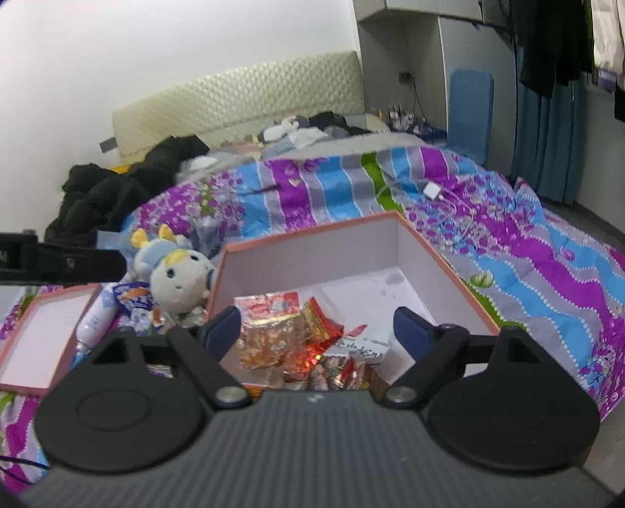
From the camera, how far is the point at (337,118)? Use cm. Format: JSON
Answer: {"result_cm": 161.8}
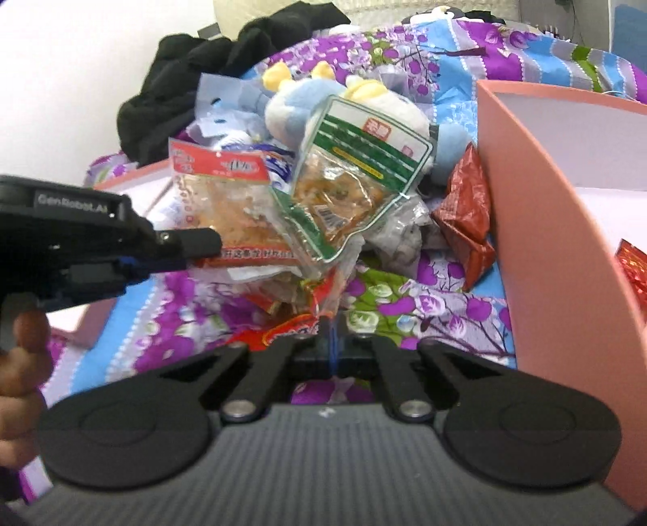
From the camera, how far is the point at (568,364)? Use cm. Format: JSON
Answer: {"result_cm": 9.0}
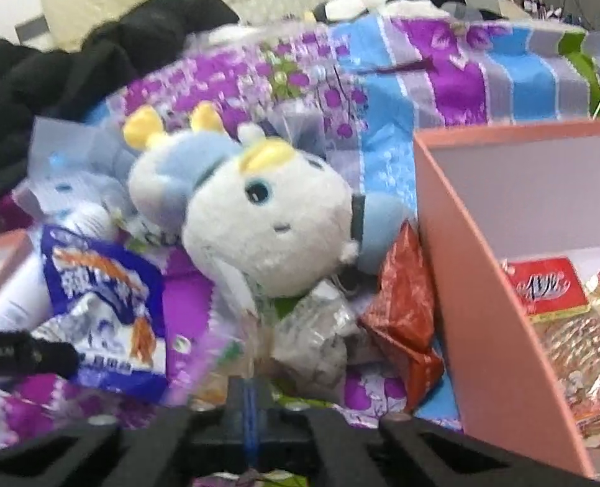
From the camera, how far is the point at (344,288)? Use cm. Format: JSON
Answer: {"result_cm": 35.0}
